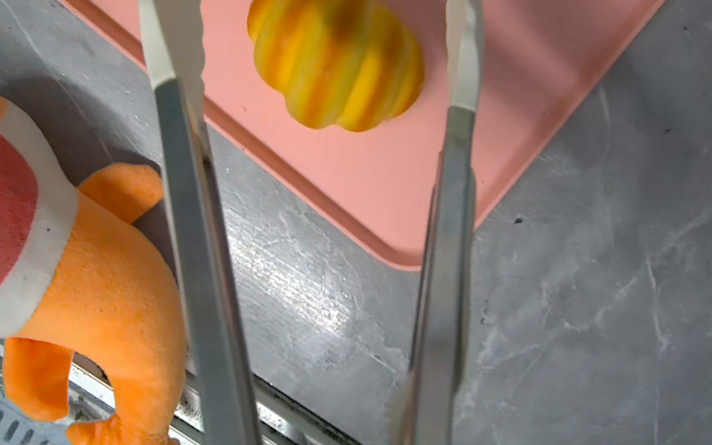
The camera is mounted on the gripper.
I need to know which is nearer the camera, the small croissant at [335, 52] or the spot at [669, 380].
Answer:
the small croissant at [335, 52]
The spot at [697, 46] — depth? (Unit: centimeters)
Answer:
roughly 26.9 cm
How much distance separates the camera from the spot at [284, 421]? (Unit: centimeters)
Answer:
roughly 31.4 cm
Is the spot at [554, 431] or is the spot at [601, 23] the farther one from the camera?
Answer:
the spot at [554, 431]
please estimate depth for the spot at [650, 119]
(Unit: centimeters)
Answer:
roughly 27.7 cm
